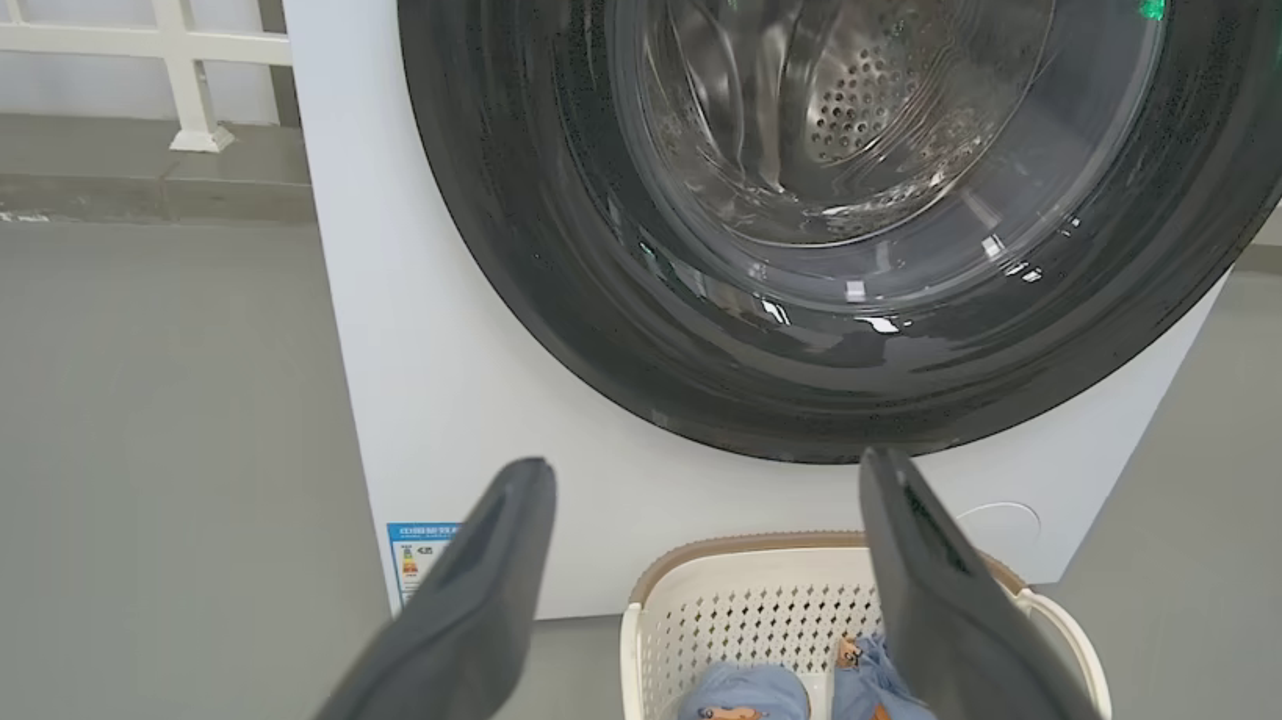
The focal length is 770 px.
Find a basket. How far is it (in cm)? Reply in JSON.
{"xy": [749, 598], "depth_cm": 55.3}
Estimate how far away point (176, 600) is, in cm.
57.6
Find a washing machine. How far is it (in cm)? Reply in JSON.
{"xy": [817, 86], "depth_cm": 45.1}
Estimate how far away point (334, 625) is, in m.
0.577
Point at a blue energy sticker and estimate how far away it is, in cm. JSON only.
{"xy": [414, 532], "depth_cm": 50.8}
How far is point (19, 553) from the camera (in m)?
0.588
